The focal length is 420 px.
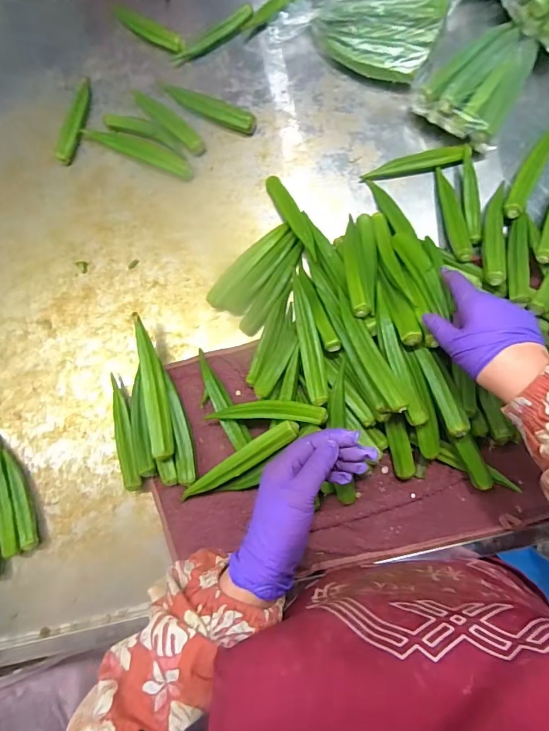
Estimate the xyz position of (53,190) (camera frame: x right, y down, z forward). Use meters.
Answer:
(-0.298, -0.237, 0.579)

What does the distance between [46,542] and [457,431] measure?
0.48m

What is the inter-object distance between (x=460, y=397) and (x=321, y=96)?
1.434 feet

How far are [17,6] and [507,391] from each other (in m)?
0.85

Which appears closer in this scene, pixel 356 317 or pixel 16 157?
pixel 356 317

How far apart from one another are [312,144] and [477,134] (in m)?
0.20

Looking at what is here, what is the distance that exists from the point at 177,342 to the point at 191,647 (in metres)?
0.33

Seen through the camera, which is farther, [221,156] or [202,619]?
[221,156]

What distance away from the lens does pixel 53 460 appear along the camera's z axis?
0.52 meters

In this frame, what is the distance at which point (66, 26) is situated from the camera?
62.3cm

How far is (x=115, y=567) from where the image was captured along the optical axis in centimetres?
49.6

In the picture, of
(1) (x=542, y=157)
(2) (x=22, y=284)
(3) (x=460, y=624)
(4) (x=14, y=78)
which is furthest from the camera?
(4) (x=14, y=78)

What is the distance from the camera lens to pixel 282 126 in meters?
0.56

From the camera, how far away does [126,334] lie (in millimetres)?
540

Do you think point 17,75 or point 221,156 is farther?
point 17,75

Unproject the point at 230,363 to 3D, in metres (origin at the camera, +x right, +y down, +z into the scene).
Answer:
(-0.054, -0.002, 0.512)

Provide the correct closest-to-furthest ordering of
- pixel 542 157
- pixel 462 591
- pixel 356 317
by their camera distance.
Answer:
pixel 462 591 < pixel 356 317 < pixel 542 157

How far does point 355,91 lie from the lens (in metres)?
0.55

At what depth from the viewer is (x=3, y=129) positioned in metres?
0.61

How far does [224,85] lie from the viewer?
1.891 ft

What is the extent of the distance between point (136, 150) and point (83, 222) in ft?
0.40

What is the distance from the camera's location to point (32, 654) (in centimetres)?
49.1

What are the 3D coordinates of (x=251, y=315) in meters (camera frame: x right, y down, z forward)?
(-0.027, -0.060, 0.508)
